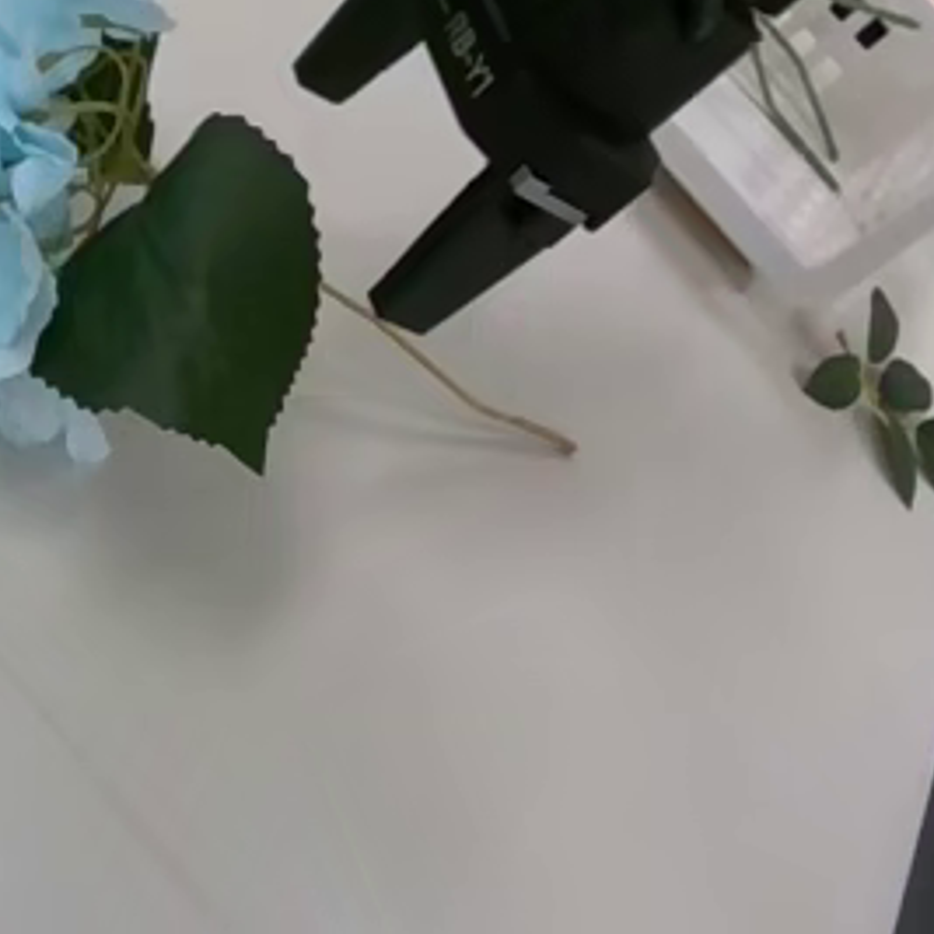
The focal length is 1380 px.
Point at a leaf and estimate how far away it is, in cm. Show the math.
Location: (208, 302)
Edges: (95, 238), (312, 319)
Size in pixels = sqrt((312 - 95)^2 + (319 - 238)^2) = 232 px
True size ≈ 6.2 cm
Depth = focal length * true size / size in pixels = 1380 * 6.2 / 232 = 36.9 cm
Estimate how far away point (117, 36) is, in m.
0.382
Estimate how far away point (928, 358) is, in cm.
82.2
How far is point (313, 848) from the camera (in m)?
0.372
